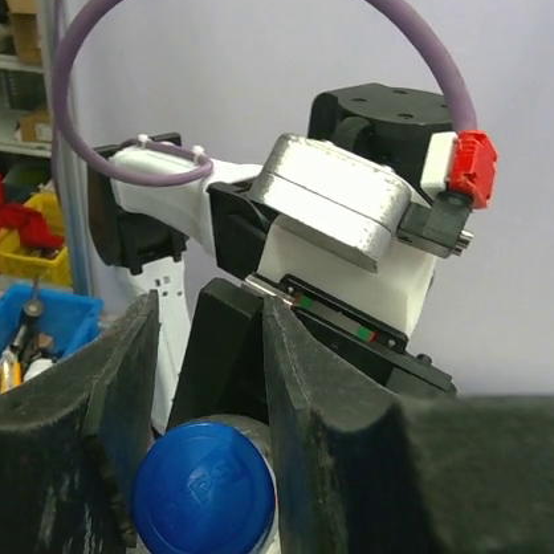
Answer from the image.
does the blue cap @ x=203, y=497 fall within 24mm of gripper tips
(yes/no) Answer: no
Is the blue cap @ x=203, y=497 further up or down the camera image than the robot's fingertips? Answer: down
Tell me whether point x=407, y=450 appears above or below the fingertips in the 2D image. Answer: below
